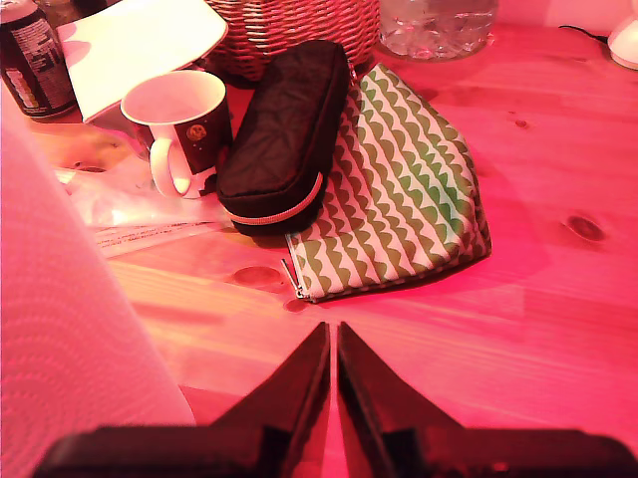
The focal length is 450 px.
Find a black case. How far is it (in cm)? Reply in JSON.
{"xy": [283, 134], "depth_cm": 34.7}
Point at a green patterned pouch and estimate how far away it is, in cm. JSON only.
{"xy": [399, 190], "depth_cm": 35.3}
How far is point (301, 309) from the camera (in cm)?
31.0
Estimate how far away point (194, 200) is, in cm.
39.1
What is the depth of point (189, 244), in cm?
35.7
